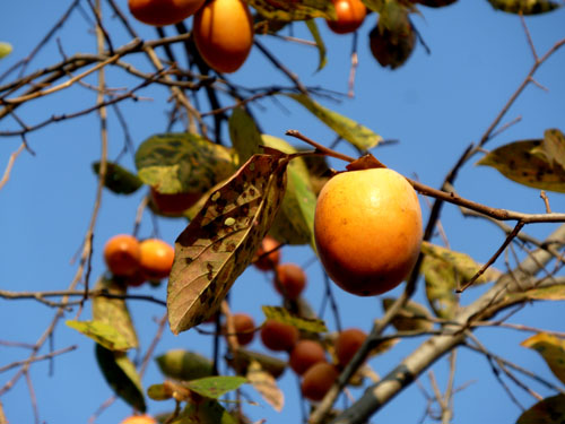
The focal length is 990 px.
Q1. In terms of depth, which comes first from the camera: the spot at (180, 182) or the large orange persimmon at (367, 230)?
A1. The large orange persimmon at (367, 230)

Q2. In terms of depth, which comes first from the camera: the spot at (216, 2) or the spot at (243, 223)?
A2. The spot at (243, 223)

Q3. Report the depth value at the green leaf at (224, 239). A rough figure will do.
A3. 556 mm

